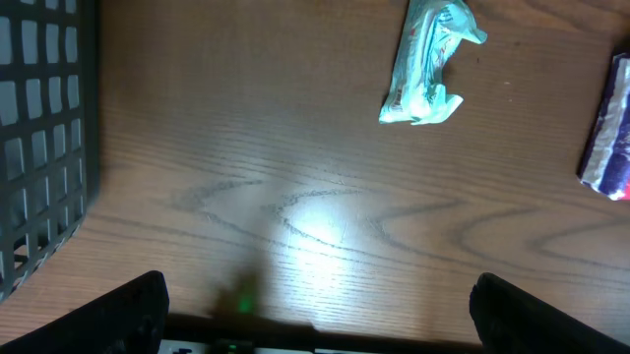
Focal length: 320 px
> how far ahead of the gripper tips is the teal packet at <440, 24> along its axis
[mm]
about 204 mm
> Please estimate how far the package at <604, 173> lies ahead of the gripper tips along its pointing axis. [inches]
about 8.2 in
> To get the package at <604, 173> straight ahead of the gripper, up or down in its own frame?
down
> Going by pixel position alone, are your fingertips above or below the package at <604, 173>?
below
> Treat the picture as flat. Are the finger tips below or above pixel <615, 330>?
above
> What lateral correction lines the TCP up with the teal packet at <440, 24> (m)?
right by 0.095 m
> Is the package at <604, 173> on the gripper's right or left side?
right
